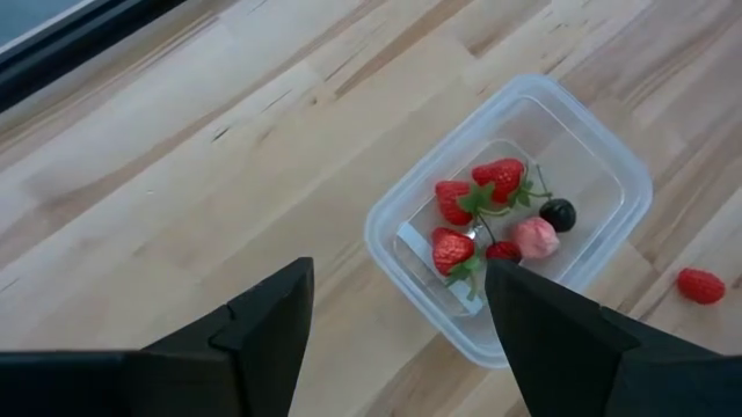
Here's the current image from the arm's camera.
If you walked around to the far side and faced the camera, would the red strawberry @ [702, 287] be on your left or right relative to the dark cherry @ [558, 212]?
(A) left (B) right
Answer: A
If I put my fingers on the left side of the dark cherry @ [558, 212], from the camera's view, are they between the dark cherry @ [558, 212] and the red strawberry @ [702, 287]?
(A) yes (B) no
Answer: B
Rotating the picture 90 degrees counterclockwise, which would sit farther right, the red strawberry @ [702, 287] or the dark cherry @ [558, 212]?
(A) the red strawberry (B) the dark cherry
Answer: A
If a scanner read this picture from top to bottom, which of the red strawberry @ [702, 287] or the dark cherry @ [558, 212] would get scanned first?
(A) the dark cherry (B) the red strawberry
Answer: A
